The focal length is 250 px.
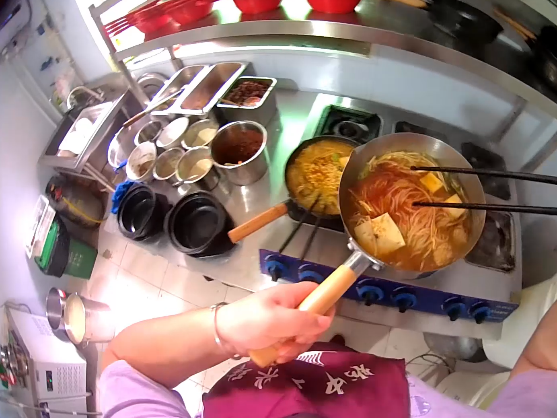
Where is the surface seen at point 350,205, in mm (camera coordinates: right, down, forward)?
(92, -4, 311)

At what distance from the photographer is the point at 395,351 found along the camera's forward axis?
3.666 feet

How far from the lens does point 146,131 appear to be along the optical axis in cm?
93.7

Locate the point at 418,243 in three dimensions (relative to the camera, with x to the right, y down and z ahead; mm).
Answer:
(166, 40, 259)

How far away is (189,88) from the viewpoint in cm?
91.0

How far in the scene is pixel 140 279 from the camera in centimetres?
168.7

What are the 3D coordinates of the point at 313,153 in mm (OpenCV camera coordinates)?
(79, -131, 569)

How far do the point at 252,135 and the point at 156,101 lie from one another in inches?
21.00

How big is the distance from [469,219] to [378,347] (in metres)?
1.257

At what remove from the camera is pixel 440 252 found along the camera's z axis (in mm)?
242

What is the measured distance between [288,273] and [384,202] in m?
0.340

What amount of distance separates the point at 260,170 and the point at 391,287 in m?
0.536

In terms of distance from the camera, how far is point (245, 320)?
0.195m

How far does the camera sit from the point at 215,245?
2.202 feet

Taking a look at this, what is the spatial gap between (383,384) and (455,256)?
0.174 meters

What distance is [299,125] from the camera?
42.12 inches

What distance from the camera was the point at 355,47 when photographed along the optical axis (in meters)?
0.749
